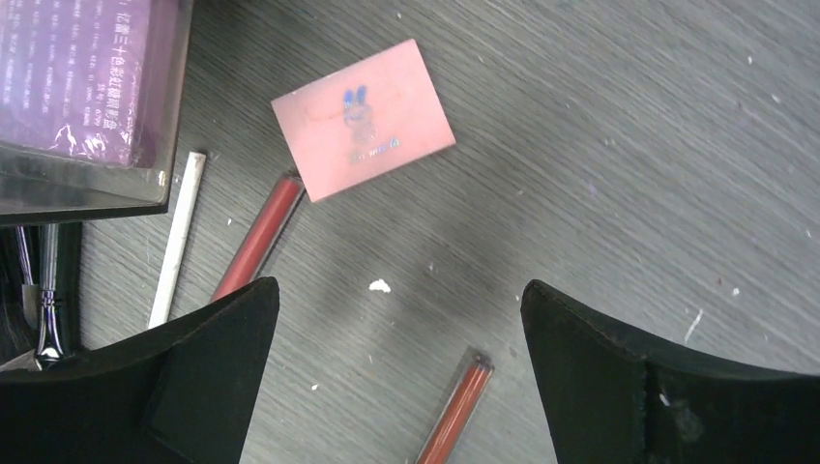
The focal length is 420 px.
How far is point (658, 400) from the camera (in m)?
0.070
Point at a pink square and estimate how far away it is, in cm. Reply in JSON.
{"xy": [363, 120], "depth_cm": 19.2}
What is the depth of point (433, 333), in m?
0.208
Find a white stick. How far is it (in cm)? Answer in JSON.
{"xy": [178, 236], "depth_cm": 21.0}
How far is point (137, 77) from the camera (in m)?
0.118
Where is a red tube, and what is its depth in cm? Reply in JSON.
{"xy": [288, 190], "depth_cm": 20.0}
